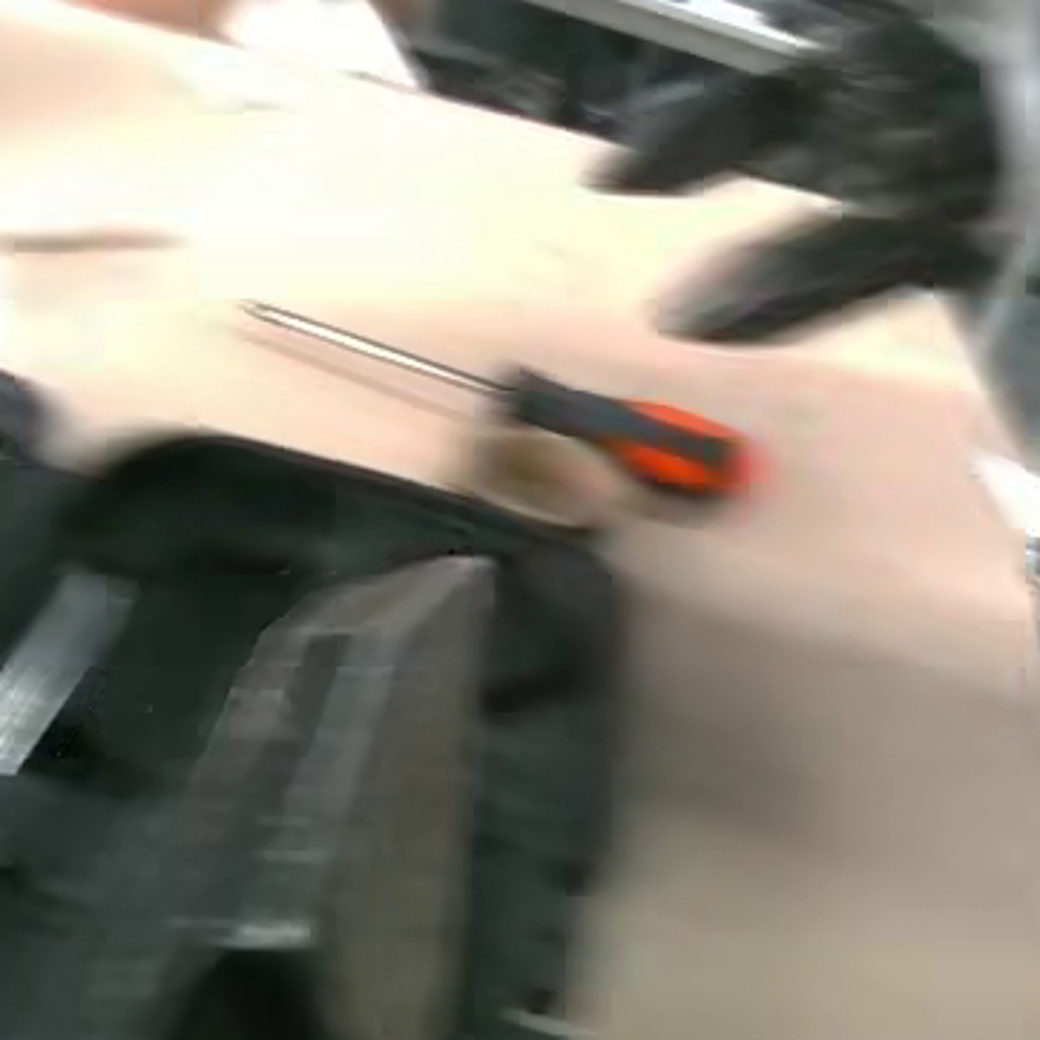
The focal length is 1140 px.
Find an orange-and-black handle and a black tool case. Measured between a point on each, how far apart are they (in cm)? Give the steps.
Orange-and-black handle: at (673, 449), depth: about 37.2 cm
Black tool case: at (251, 960), depth: about 5.7 cm
Offset in the image plane: about 5.4 cm
Depth offset = 37.2 - 5.7 = 31.5 cm
Straight-line distance = sqrt(offset in the image plane^2 + depth offset^2) = sqrt(5.4^2 + 31.5^2) = 32.0 cm
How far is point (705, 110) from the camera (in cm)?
30.9
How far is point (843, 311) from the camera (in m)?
0.280
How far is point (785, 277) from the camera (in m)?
0.275
